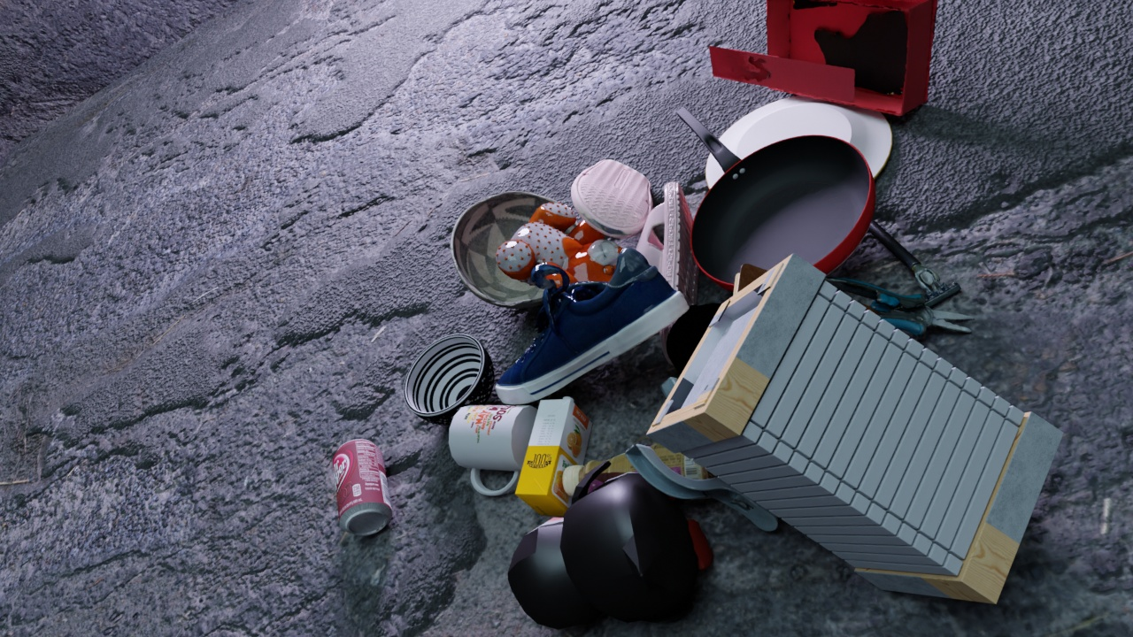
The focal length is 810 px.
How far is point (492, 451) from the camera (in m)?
0.915
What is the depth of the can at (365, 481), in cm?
102.0
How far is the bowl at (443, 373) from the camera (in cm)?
104.0
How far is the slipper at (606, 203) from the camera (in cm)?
105.9
